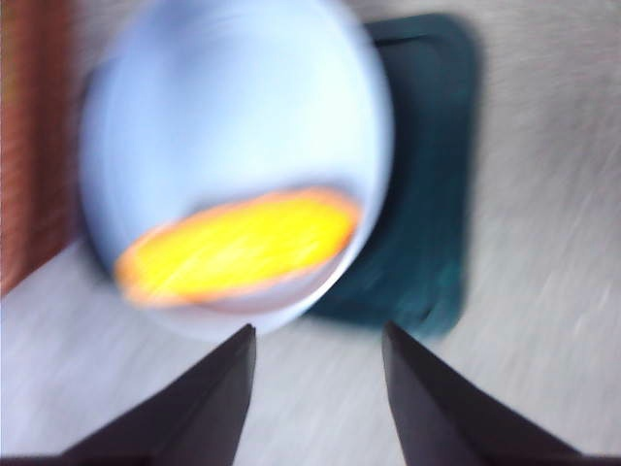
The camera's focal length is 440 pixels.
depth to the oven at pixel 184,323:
Not in this picture.
pixel 126,293 depth:
31cm.
3D distance between pixel 163,279 and pixel 450,121:
16cm.
est. distance the corn at pixel 238,246 to pixel 109,234:
11cm.
